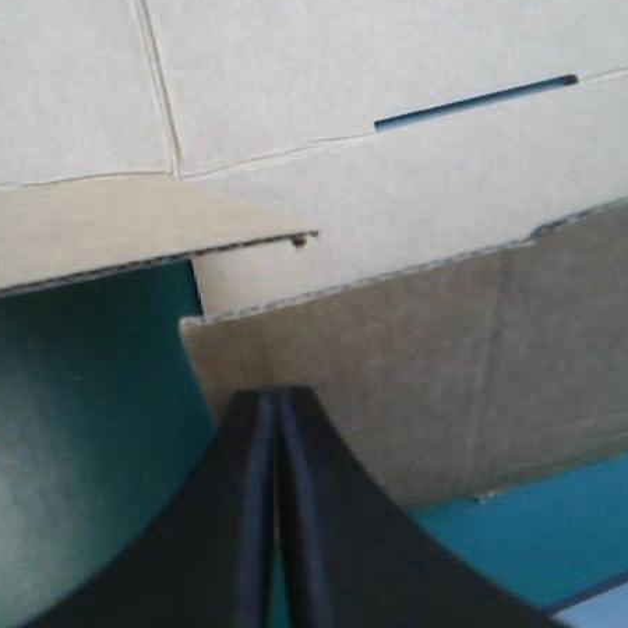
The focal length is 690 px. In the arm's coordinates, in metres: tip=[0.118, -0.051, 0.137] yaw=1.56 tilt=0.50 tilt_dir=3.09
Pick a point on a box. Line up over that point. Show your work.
Box: at (455, 42)
Going straight down, the gripper lands at: (270, 412)
Offset right in the image ~ 0.054 m
Offset up in the image ~ 0.099 m
Image right, in the arm's axes = (cos(yaw), sin(yaw)) = (cos(1.56), sin(1.56)) = (0.011, 1.000)
Image up, in the arm's axes = (-sin(yaw), cos(yaw)) = (-1.000, 0.011)
Move = offset right * image right + offset up * image up = 0.054 * (0.011, 1.000) + 0.099 * (-1.000, 0.011) = (-0.098, 0.055) m
New position = tip + move = (0.118, -0.051) + (-0.098, 0.055) = (0.020, 0.004) m
Length of the move = sqrt((-0.098)**2 + 0.055**2) = 0.112 m
Already lined up (within 0.02 m)? 0.112 >= 0.02, so no
